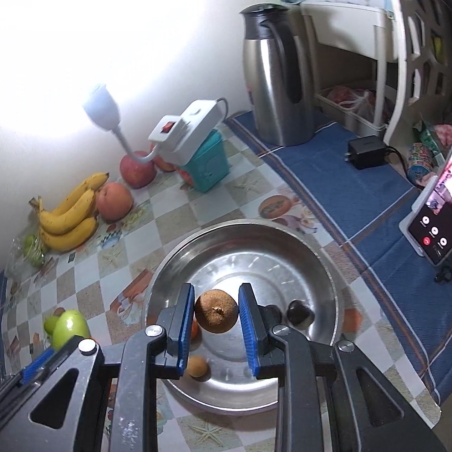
**Question:** When the green fruit at x=71, y=324 is spotted after the brown fruit at x=215, y=308 during a straight side-to-side glance across the photo, toward which side, right or left, is the glance moving?
Options: left | right
**Answer:** left

**Question:** If the camera faces along -z, as in OpenGL, which would have the larger z coordinate, the dark fruit at x=296, y=312 or the brown fruit at x=215, y=308?
Options: the dark fruit | the brown fruit
**Answer:** the brown fruit

**Question:** If the brown fruit at x=215, y=308 and the steel kettle were slid sideways until both sat on one line of sight from the camera, which would block the view of the other, the brown fruit at x=215, y=308 or the steel kettle?
Options: the brown fruit | the steel kettle
**Answer:** the brown fruit

**Question:** Which way should the green fruit at x=71, y=324 slide to get closer to the centre of the photo, right or left?
Options: right | left
**Answer:** right

**Question:** Cropping away the lower part of the picture bit by bit, which of the steel kettle or the dark fruit at x=296, y=312 is the last to remain?
Options: the steel kettle | the dark fruit
**Answer:** the steel kettle

**Question:** Does a band rising from the image's bottom edge touch the dark fruit at x=296, y=312 before it touches the steel kettle?
Options: no | yes
**Answer:** yes

